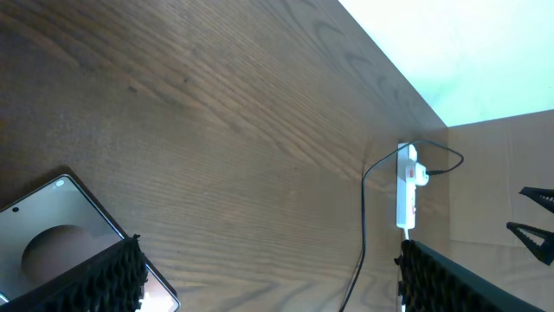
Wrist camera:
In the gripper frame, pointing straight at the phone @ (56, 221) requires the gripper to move down.
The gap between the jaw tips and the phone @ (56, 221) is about 216 millimeters.
